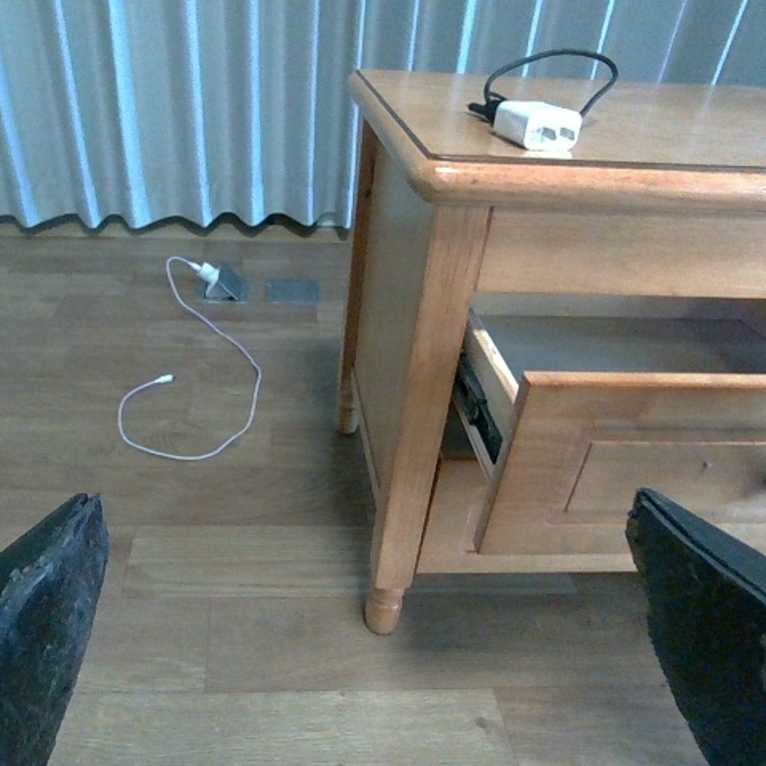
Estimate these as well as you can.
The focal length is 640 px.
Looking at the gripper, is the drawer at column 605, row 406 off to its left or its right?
Right.
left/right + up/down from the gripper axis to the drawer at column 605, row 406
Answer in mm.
Right 174 millimetres and down 124 millimetres.
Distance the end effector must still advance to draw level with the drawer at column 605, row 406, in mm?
About 241 millimetres.
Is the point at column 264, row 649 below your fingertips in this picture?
Yes.
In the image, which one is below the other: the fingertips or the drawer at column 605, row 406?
The fingertips.
